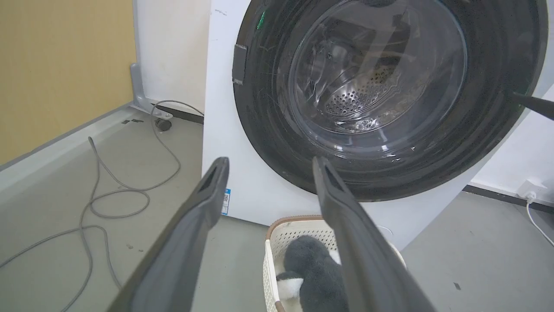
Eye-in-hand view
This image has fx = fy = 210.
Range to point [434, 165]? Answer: 41.0 cm.
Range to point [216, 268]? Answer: 53.5 cm.
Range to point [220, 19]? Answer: 35.3 cm.
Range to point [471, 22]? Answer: 29.8 cm.
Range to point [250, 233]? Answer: 63.8 cm.
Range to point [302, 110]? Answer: 45.9 cm.
